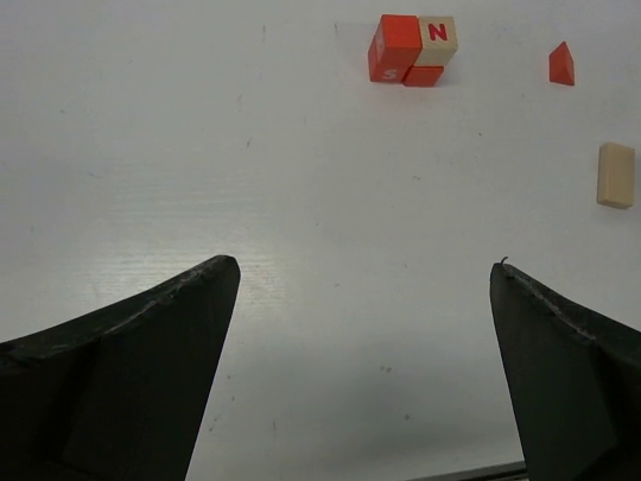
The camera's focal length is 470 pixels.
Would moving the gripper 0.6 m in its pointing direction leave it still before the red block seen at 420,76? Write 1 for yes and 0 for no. 0
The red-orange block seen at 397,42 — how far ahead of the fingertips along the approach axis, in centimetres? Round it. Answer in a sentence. The forward distance from the fingertips along the approach axis to the red-orange block seen at 397,42 is 26 cm.
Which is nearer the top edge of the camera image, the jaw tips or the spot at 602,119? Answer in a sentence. The spot at 602,119 is closer to the top edge than the jaw tips.
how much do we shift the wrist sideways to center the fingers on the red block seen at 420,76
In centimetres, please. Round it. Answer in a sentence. Laterally, the red block seen at 420,76 lies away from the gripper tips by 4 cm right.
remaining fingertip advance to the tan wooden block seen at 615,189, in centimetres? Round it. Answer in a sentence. In the gripper's forward direction, the gap from the tips to the tan wooden block seen at 615,189 measures 22 cm.
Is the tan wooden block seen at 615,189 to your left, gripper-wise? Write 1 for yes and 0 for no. 0
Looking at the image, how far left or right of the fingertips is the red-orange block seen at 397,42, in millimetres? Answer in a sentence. Centering the tool tip on the red-orange block seen at 397,42 calls for a sideways translation of 17 mm right.
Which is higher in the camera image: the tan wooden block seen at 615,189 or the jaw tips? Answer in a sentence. The tan wooden block seen at 615,189 is higher in the camera image.
